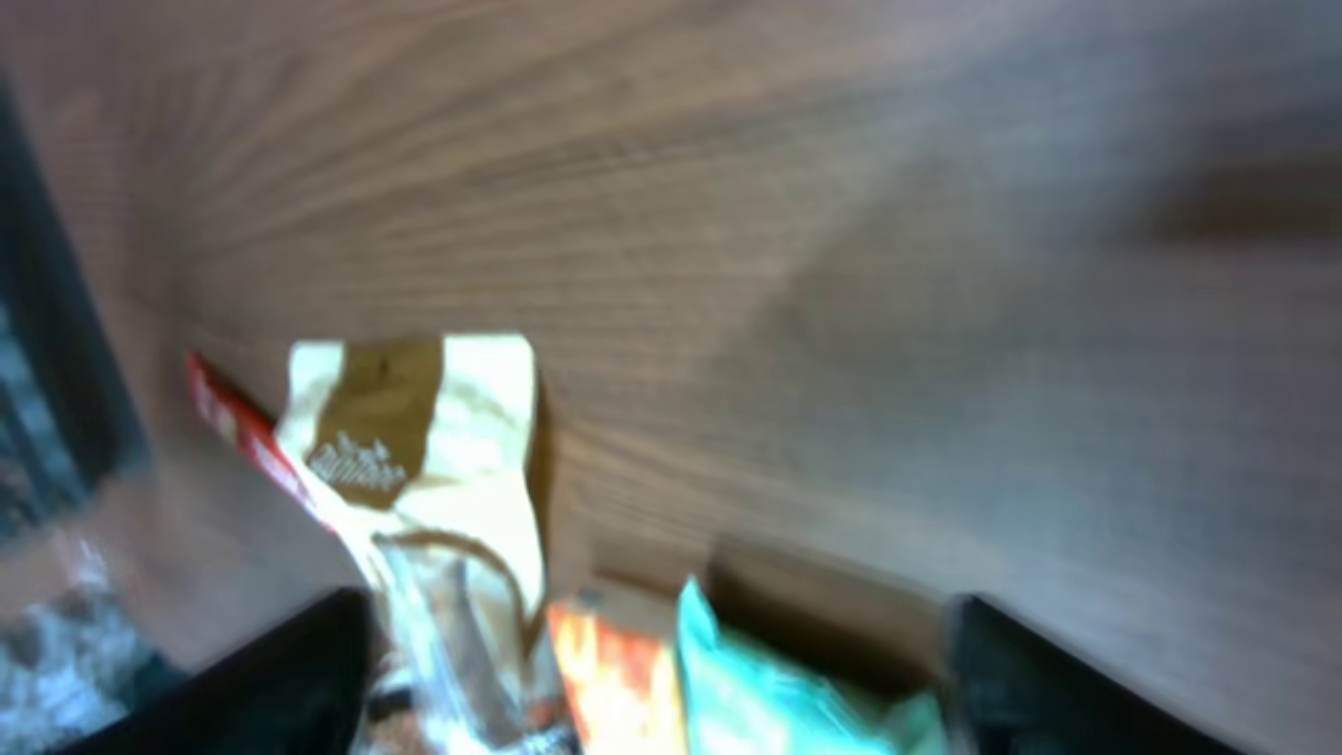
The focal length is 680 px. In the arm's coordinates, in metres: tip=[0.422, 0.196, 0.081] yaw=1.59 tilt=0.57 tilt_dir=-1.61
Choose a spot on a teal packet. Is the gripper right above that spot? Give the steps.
Teal packet: pixel (766, 709)
Spot straight below the gripper: (863, 406)
Gap right in the picture ≈ -0.006 m
Gap up in the picture ≈ -0.078 m
Picture right, in the arm's axes = (cos(yaw), sin(yaw)) = (cos(1.59), sin(1.59)) = (-0.019, 1.000)
Picture up, in the arm's axes = (-sin(yaw), cos(yaw)) = (-1.000, -0.019)
Move = gap right × picture right + gap up × picture up = -0.006 × (-0.019, 1.000) + (-0.078) × (-1.000, -0.019) = (0.078, -0.005) m
Goal = tip + move = (0.422, 0.196) + (0.078, -0.005) = (0.500, 0.191) m
Distance to move = √(0.078² + (-0.005)²) = 0.078 m
Lined up (within 0.02 m)? 0.078 ≥ 0.02, so no
